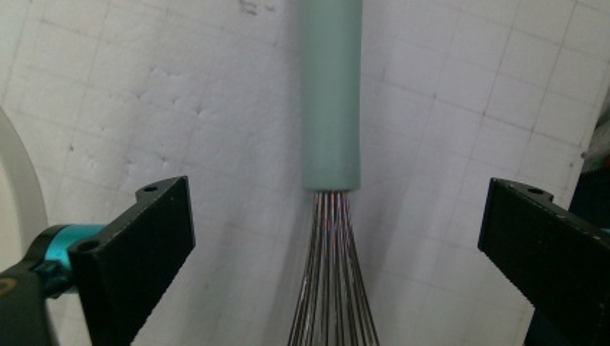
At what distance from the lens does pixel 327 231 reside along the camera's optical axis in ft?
0.39

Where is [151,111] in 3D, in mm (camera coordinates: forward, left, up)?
(132, 65, 26)

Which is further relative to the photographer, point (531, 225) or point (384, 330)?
point (384, 330)

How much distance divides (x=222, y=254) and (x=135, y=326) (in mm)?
69

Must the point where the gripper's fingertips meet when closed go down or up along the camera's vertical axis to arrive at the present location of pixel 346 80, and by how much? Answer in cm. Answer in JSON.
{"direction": "up", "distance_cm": 4.0}

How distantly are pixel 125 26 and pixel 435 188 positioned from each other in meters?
0.15

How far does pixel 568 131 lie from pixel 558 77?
2.5 centimetres

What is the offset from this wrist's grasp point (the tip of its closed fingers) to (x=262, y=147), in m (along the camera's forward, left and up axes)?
(0.021, 0.028, 0.018)

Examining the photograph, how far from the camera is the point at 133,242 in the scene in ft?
0.22

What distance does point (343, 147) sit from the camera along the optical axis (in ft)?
0.36

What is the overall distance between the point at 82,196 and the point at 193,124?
57 millimetres

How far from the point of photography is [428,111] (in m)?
0.14

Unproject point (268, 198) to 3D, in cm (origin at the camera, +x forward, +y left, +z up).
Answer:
(13.5, 1.6, -1.1)

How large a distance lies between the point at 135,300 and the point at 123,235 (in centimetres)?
1.5

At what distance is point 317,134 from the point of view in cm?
11.0

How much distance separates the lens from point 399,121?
13.6cm

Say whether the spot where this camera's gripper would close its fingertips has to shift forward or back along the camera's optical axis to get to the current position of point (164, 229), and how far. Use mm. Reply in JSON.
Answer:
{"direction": "back", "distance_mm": 33}

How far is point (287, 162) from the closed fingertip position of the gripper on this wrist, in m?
0.03

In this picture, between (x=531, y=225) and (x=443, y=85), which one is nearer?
(x=531, y=225)

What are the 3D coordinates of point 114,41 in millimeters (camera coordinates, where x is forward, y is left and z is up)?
(130, 80, 55)

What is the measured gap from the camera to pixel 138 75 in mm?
131

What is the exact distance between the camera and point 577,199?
0.22 metres

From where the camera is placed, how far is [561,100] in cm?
13.8

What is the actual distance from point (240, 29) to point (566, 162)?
0.510ft
